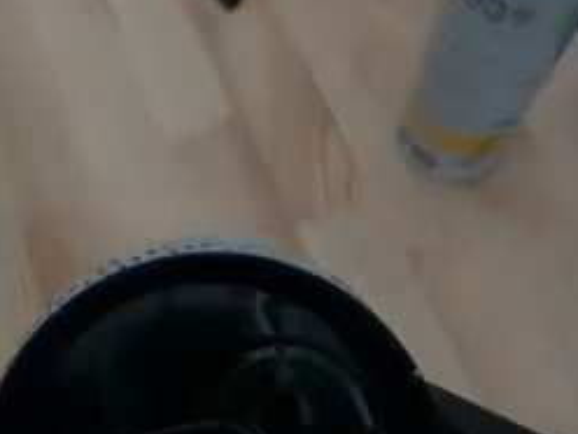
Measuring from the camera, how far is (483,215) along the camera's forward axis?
0.430 m

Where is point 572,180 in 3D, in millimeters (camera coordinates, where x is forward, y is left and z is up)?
(442, -148, 18)

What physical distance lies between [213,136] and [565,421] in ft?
0.774

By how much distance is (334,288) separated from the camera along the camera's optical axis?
0.093 m

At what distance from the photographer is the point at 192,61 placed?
468 mm

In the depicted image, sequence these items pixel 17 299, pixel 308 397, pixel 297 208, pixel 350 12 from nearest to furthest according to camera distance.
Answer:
pixel 308 397, pixel 17 299, pixel 297 208, pixel 350 12

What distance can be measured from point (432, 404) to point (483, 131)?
0.304 meters

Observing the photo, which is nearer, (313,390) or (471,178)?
(313,390)

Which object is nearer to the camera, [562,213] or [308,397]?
[308,397]

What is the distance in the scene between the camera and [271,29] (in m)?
0.482

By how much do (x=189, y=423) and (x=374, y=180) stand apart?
1.166 ft

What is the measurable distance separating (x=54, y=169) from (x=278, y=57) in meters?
0.150

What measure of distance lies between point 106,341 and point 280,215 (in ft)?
1.105

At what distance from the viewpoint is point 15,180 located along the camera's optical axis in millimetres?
426

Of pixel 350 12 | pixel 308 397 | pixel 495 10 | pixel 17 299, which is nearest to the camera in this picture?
pixel 308 397

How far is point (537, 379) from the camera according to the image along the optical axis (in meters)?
0.390

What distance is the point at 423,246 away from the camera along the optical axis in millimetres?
420

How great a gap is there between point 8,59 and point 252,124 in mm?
162

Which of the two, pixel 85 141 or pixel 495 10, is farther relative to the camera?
pixel 85 141

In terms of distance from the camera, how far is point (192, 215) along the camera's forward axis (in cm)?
42.1

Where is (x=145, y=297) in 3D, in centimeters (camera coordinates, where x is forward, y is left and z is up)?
(8.8, 1.7, -1.0)

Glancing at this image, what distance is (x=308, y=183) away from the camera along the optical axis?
17.07 inches

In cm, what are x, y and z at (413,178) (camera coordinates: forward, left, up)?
(43.8, -6.6, 2.0)
